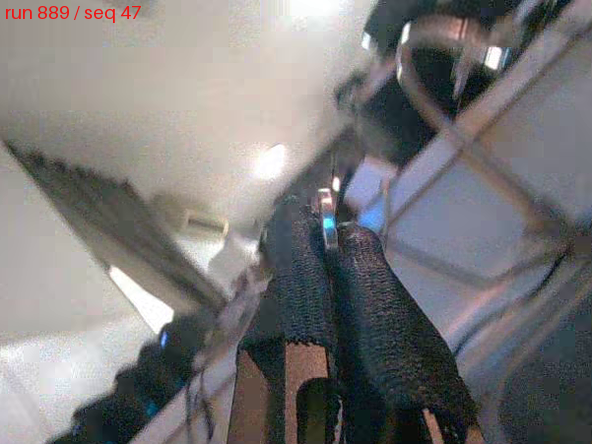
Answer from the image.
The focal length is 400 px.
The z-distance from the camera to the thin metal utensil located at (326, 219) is 94 mm.
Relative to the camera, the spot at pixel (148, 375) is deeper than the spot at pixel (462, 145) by 166 mm.
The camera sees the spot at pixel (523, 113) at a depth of 555 mm.
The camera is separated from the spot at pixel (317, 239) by 86 mm.
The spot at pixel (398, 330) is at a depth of 62 mm.
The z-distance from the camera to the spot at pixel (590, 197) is 529 mm.
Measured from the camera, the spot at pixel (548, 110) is 551 mm away.
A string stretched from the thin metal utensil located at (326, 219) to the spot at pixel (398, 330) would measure 37 mm.
